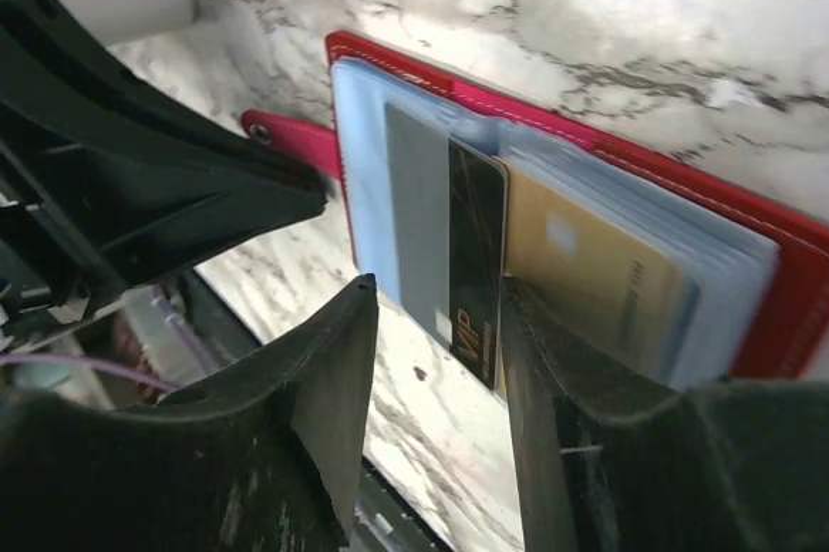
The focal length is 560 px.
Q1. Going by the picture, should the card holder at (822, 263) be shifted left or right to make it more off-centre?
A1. right

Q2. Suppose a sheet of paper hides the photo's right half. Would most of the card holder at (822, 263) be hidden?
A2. yes

